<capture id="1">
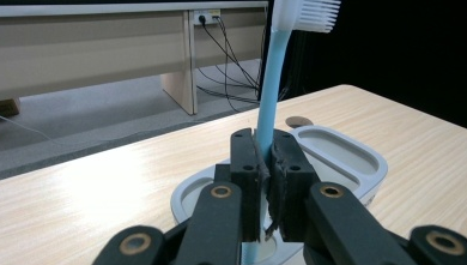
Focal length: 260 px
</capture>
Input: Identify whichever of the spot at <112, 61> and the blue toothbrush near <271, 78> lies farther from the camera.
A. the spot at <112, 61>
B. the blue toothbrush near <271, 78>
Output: A
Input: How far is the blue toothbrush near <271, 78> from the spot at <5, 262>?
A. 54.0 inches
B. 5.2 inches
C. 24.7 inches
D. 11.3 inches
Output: D
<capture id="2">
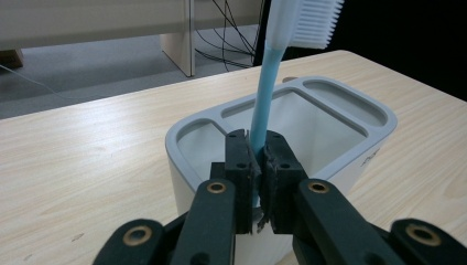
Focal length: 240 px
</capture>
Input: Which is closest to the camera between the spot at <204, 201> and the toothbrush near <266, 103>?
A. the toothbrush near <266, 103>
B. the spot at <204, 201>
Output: B
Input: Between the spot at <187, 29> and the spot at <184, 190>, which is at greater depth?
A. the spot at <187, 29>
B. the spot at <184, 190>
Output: A
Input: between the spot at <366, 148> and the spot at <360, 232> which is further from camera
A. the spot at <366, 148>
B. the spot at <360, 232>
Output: A
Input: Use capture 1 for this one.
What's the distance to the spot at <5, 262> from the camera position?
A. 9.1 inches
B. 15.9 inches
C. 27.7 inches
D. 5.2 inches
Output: A
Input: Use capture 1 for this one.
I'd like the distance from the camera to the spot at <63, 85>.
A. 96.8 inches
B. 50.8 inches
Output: B
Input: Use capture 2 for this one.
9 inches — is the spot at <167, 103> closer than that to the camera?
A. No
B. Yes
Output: A
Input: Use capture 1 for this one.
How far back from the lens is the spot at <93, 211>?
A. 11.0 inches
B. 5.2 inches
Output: A
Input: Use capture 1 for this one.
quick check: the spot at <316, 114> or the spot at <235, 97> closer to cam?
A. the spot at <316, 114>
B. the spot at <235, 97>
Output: A
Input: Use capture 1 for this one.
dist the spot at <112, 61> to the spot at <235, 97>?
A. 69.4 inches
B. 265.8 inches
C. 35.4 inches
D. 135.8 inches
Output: C
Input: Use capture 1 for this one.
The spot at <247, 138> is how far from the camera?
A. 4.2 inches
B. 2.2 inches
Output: A
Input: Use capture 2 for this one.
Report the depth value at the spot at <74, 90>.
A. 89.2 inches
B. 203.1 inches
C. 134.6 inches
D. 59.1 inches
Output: D
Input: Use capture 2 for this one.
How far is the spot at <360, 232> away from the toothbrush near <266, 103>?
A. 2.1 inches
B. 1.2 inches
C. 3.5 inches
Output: A
